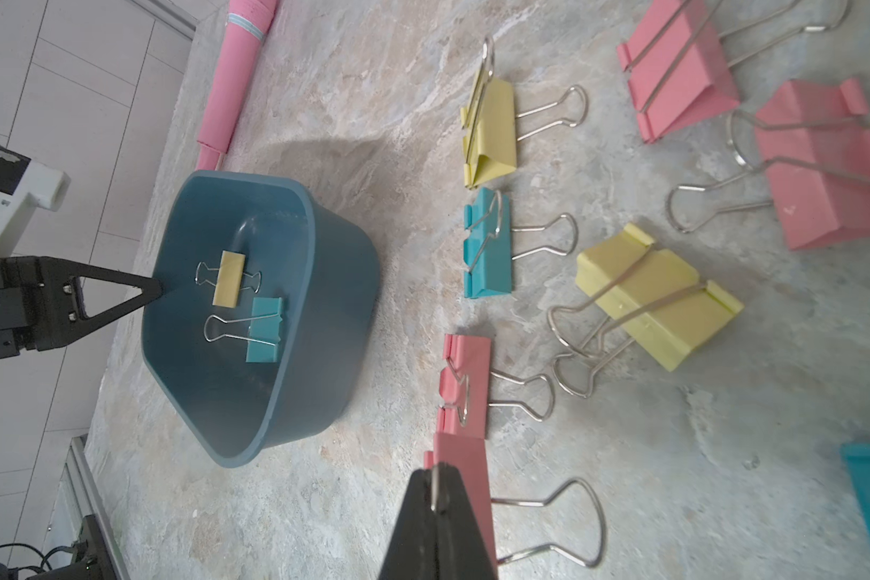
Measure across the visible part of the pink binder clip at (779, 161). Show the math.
True size ≈ 5.0 cm
Endpoints: (768, 101), (796, 249)
Size in the image = √((796 - 768)² + (249 - 101)²) = 151 px
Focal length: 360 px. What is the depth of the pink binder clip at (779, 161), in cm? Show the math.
Depth = focal length × true size / size in the image = 360 × 5.0 / 151 = 11.9 cm
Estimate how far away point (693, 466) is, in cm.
13.5
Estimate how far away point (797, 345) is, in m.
0.12
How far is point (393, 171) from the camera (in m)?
0.26
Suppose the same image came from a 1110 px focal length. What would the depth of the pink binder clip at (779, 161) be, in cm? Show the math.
Depth = focal length × true size / size in the image = 1110 × 5.0 / 151 = 36.8 cm
